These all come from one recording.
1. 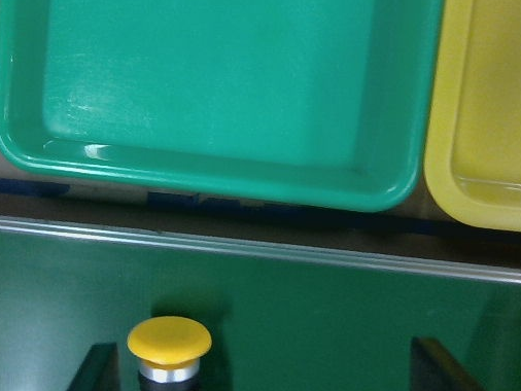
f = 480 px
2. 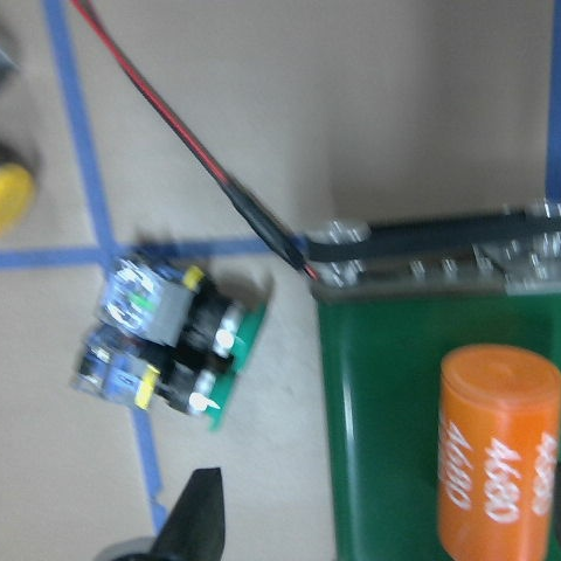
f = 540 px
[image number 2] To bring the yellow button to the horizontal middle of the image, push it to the right.
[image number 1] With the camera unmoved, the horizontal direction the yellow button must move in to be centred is right.
